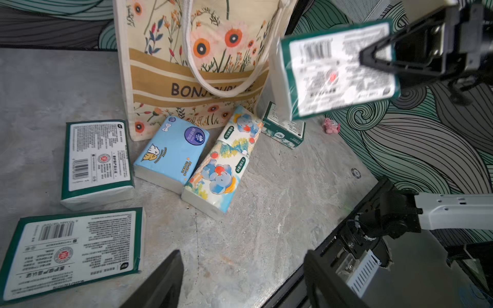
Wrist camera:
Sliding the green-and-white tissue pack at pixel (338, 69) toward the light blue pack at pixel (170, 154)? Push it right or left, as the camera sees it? Left.
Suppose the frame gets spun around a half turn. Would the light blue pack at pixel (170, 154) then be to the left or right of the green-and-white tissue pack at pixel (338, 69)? Right.
